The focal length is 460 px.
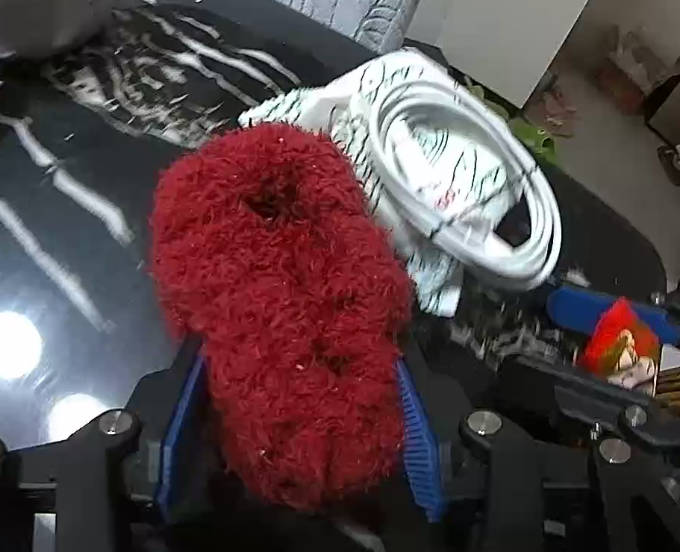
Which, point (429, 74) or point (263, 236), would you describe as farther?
point (429, 74)

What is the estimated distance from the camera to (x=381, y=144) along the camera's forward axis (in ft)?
0.420

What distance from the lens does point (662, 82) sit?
5.165ft

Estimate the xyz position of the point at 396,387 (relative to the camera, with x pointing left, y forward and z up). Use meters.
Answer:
(-0.013, 0.103, -0.026)

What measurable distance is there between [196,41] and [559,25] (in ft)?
4.272

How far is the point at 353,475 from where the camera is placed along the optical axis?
0.096 meters

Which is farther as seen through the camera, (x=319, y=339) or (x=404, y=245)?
(x=404, y=245)

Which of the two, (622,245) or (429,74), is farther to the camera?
(622,245)

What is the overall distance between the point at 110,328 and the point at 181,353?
1.44 inches

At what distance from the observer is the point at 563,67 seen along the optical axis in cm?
174.7

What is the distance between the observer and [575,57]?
6.003ft

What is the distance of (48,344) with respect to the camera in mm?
112

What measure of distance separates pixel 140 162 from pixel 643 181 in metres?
1.860

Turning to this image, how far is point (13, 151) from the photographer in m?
0.136

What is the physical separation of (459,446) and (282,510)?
0.058 meters

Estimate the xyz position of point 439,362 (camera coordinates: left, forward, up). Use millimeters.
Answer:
(-32, 143, -28)

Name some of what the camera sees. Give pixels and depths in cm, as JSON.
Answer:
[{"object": "black marble table", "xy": [13, 234], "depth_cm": 12.2}]

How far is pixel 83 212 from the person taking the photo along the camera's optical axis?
13.4 centimetres
